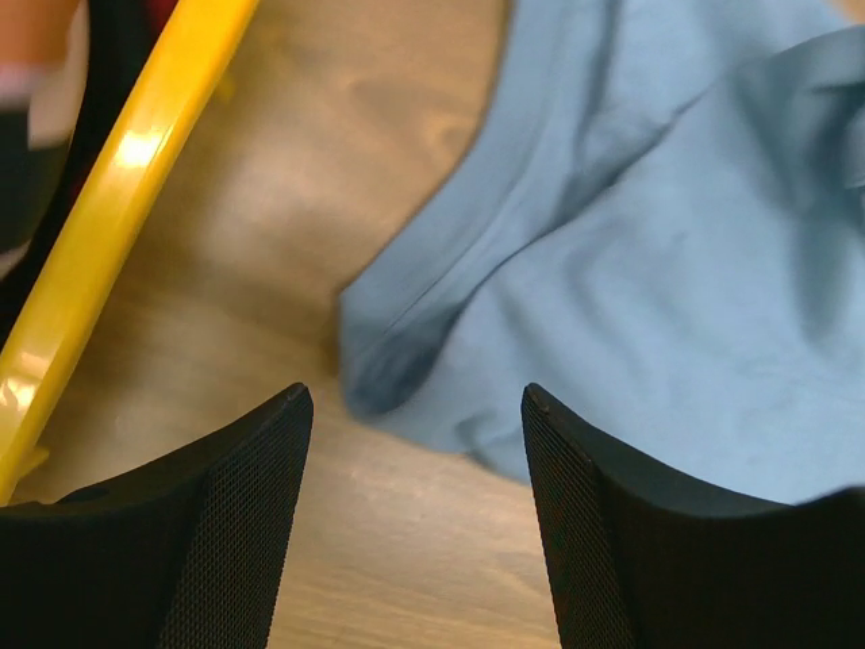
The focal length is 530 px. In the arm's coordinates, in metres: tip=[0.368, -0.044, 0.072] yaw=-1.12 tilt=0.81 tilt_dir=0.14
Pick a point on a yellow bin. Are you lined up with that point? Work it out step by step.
Yellow bin: at (184, 68)
Going straight down, the gripper lands at: (375, 366)
Error right in the picture ≈ -0.054 m
Error up in the picture ≈ 0.079 m
Picture right, in the arm's axes = (cos(yaw), sin(yaw)) = (cos(-1.12), sin(-1.12)) = (0.436, -0.900)
Picture up, in the arm's axes = (-sin(yaw), cos(yaw)) = (0.900, 0.436)
Move = error right × picture right + error up × picture up = -0.054 × (0.436, -0.900) + 0.079 × (0.900, 0.436) = (0.048, 0.083) m
Goal = tip + move = (0.368, -0.044) + (0.048, 0.083) = (0.416, 0.039) m
Length of the move = √(0.048² + 0.083²) = 0.096 m
Lined up (within 0.02 m)? 0.096 ≥ 0.02, so no
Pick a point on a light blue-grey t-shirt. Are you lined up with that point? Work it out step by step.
Light blue-grey t-shirt: at (641, 246)
Going straight down, the gripper lands at: (375, 366)
Error right in the picture ≈ 0.112 m
Error up in the picture ≈ 0.046 m
Picture right, in the arm's axes = (cos(yaw), sin(yaw)) = (cos(-1.12), sin(-1.12)) = (0.436, -0.900)
Picture up, in the arm's axes = (-sin(yaw), cos(yaw)) = (0.900, 0.436)
Move = error right × picture right + error up × picture up = 0.112 × (0.436, -0.900) + 0.046 × (0.900, 0.436) = (0.090, -0.081) m
Goal = tip + move = (0.368, -0.044) + (0.090, -0.081) = (0.458, -0.125) m
Length of the move = √(0.090² + (-0.081)²) = 0.121 m
Lined up (within 0.02 m)? 0.121 ≥ 0.02, so no
